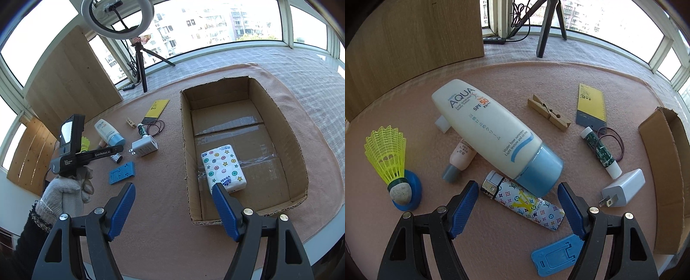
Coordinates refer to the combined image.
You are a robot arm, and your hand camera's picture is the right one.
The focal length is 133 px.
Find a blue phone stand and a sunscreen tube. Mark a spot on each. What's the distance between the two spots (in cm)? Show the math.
Blue phone stand: at (557, 256), depth ≈ 9.3 cm
Sunscreen tube: at (494, 138), depth ≈ 10.1 cm
Offset across the image ≈ 12.8 cm
Depth offset = 10.1 − 9.3 = 0.8 cm
Distance = √(offset across the image² + depth offset²) = √(12.8² + 0.8²) = 12.8 cm
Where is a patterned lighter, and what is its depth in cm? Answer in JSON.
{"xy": [523, 201], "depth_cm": 11.0}
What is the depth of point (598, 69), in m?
0.23
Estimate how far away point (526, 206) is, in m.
0.11
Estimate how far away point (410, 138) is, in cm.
14.1
